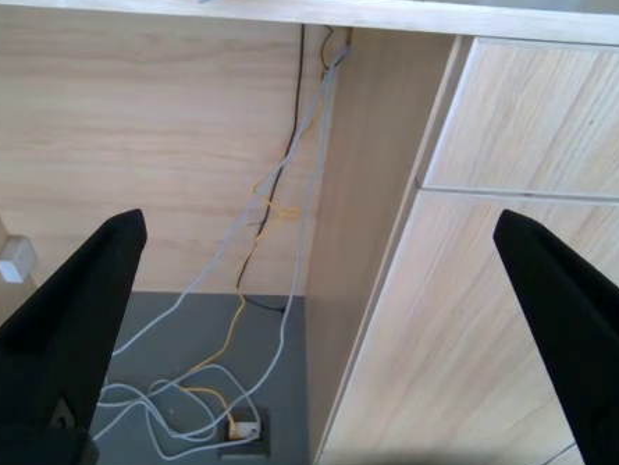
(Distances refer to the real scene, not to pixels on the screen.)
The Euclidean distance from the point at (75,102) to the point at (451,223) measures 31.5 inches.
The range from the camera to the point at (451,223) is 14.7 inches.
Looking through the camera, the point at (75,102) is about 35.3 inches away.
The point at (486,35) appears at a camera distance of 10.4 inches.
